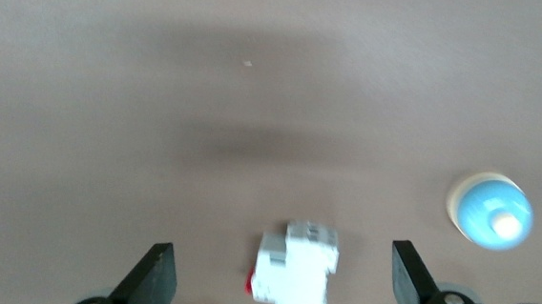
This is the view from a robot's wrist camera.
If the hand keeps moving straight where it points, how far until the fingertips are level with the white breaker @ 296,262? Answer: roughly 138 millimetres
